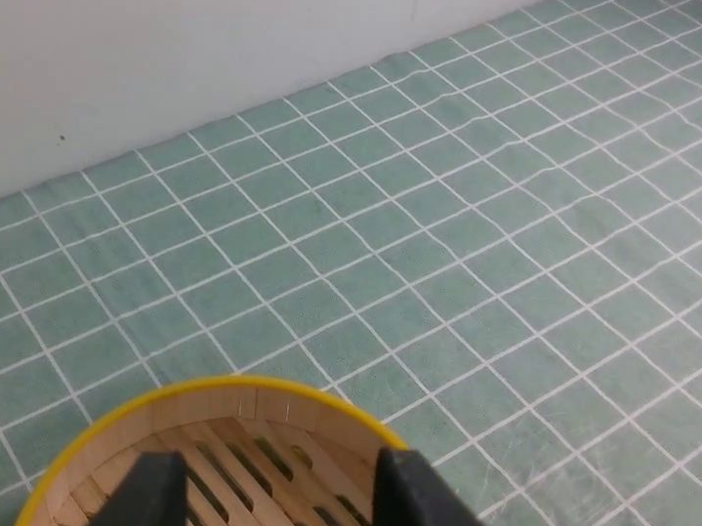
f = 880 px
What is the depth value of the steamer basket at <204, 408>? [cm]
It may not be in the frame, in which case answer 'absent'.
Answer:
The camera is 49.7 cm from the steamer basket at <204, 408>.
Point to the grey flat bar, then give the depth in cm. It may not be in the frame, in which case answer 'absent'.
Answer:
absent
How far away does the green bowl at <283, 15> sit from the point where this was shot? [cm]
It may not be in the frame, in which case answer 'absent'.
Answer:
absent
